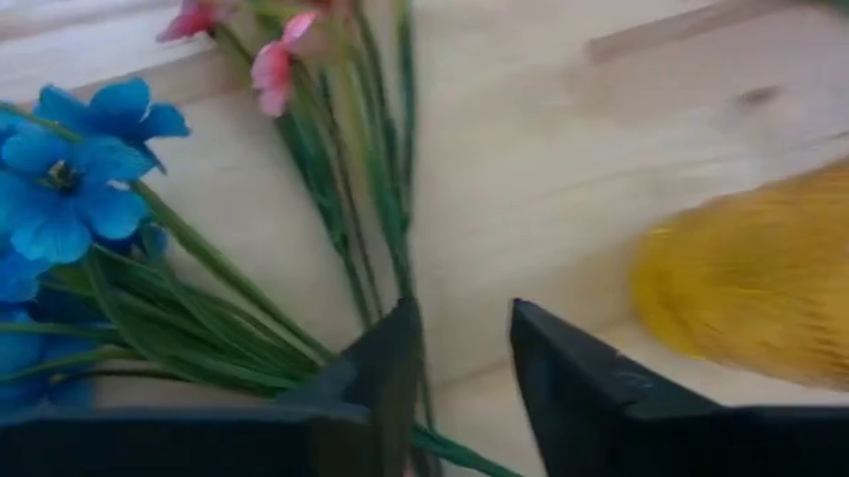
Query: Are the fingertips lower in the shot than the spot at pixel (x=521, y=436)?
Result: No.
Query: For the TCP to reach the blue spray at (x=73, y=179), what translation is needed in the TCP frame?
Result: Left: 10.5 centimeters, up: 3.2 centimeters and forward: 1.6 centimeters.
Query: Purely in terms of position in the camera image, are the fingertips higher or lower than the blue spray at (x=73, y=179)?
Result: Lower.
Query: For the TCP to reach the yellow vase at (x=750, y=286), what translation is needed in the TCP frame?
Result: Right: 8.2 centimeters, up: 0.2 centimeters and forward: 1.4 centimeters.
